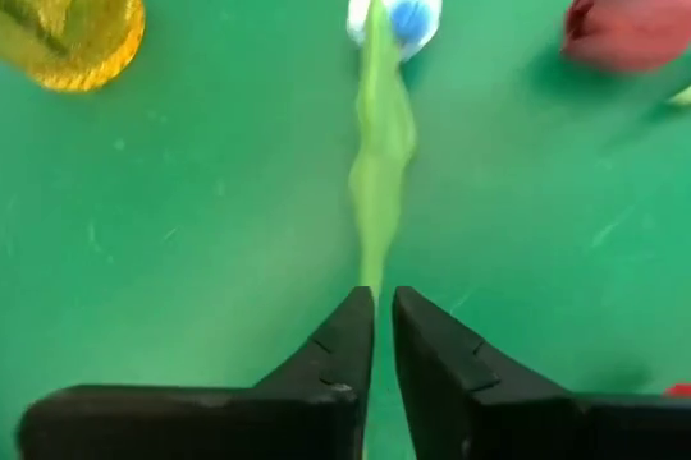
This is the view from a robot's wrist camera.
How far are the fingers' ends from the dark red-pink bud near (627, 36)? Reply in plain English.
0.125 m in a straight line.
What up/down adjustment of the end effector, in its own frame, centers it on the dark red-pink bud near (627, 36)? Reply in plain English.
It's 0.071 m up in the gripper's frame.
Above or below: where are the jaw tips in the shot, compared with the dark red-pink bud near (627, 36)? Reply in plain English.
The jaw tips appear below the dark red-pink bud near (627, 36) in the shot.
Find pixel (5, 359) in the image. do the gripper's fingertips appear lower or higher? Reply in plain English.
In the image, the gripper's fingertips appear higher than pixel (5, 359).
